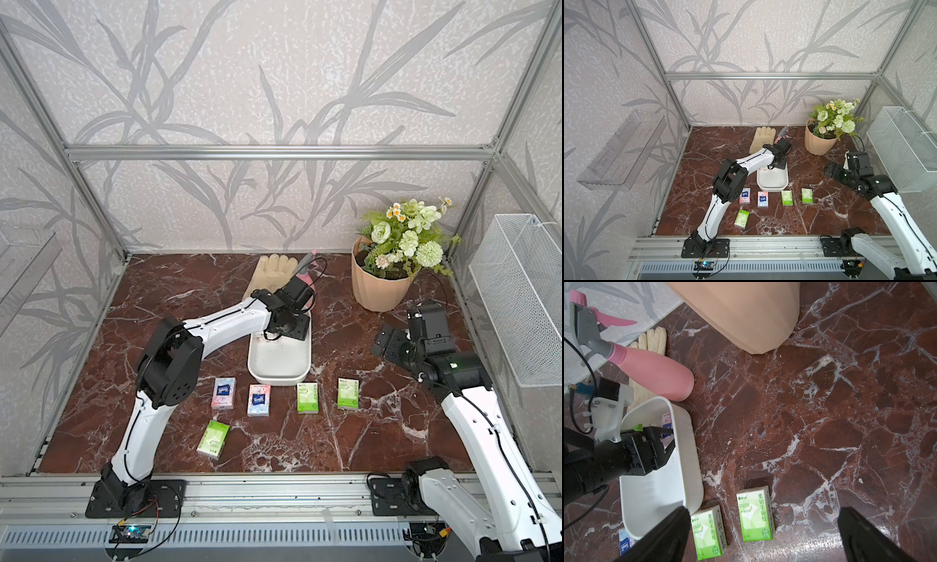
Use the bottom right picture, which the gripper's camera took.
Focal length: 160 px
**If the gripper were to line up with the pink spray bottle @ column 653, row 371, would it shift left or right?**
Left.

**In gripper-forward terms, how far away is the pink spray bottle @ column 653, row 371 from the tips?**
~25.0 centimeters.

